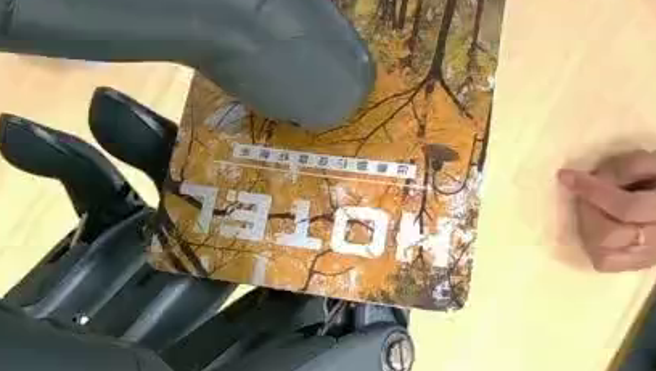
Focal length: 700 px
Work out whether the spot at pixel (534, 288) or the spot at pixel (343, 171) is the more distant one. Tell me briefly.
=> The spot at pixel (534, 288) is the farther one.
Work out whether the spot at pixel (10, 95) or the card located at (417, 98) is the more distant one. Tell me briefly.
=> The spot at pixel (10, 95) is the farther one.
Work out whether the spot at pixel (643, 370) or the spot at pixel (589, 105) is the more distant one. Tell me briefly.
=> The spot at pixel (643, 370) is the farther one.
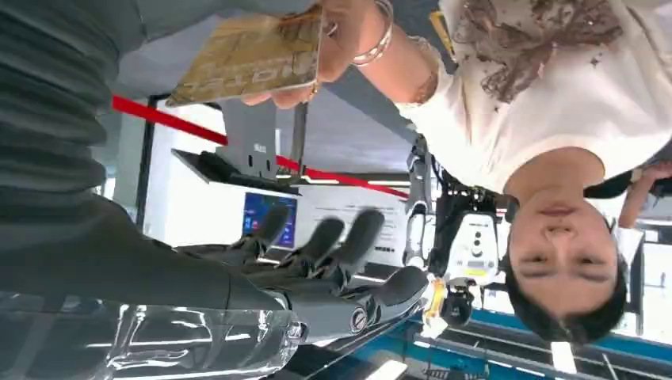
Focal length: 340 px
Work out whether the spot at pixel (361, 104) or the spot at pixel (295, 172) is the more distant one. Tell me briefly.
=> The spot at pixel (361, 104) is the farther one.
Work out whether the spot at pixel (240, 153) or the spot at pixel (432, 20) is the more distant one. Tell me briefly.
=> The spot at pixel (432, 20) is the farther one.
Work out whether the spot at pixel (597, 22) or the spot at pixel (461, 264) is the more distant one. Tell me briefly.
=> The spot at pixel (461, 264) is the farther one.
